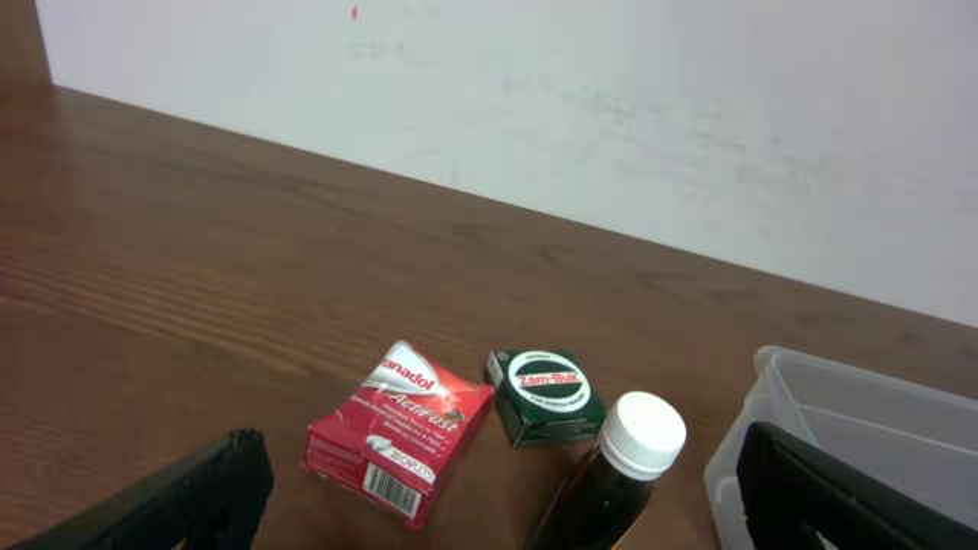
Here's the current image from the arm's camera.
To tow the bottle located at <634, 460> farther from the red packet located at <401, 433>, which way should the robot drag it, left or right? right
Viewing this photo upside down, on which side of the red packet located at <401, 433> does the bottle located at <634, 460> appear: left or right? left
